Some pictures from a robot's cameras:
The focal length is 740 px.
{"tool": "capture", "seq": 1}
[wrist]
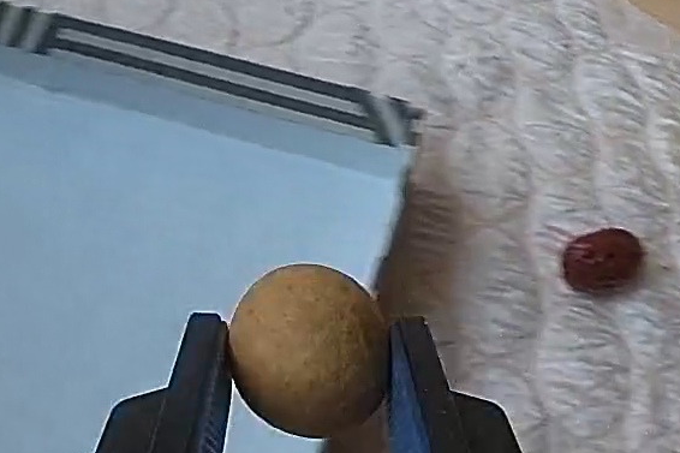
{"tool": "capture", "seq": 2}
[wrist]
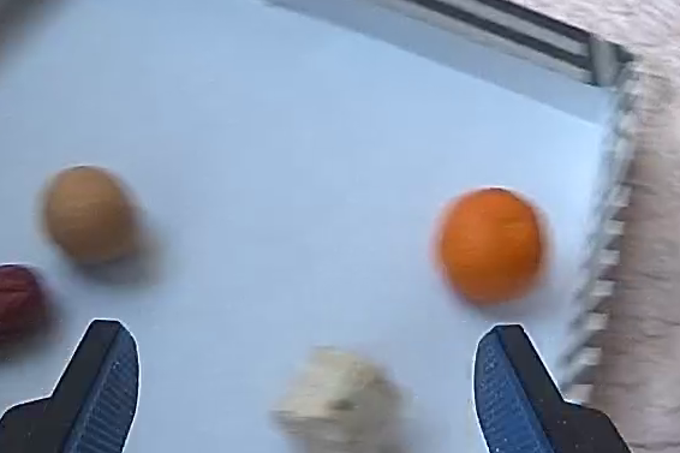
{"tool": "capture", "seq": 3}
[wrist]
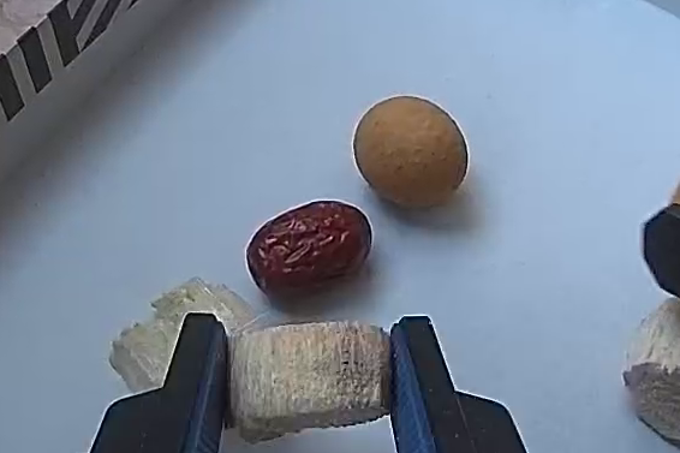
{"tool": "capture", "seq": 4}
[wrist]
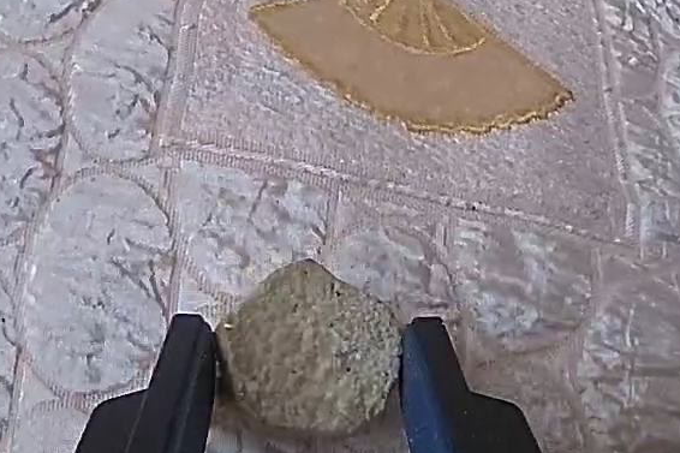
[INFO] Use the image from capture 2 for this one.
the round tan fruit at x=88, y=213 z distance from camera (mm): 187
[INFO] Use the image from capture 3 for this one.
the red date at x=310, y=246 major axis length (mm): 29
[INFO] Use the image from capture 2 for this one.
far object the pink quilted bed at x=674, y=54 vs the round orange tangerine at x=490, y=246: pink quilted bed
